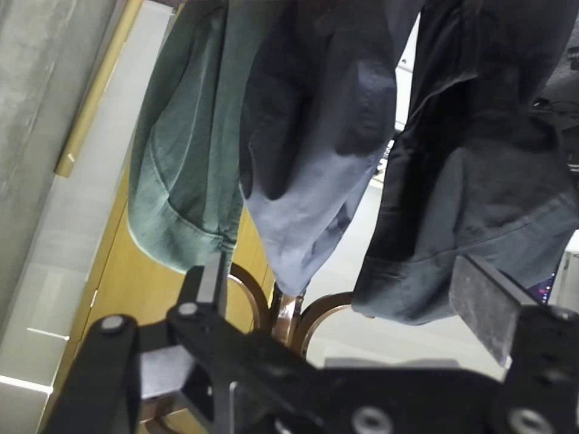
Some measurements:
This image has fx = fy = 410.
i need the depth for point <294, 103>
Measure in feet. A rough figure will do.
1 foot

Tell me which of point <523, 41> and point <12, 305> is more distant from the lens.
Point <12, 305>

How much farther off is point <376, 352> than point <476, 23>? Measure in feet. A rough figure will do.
8 feet

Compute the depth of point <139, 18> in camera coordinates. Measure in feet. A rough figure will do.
8 feet

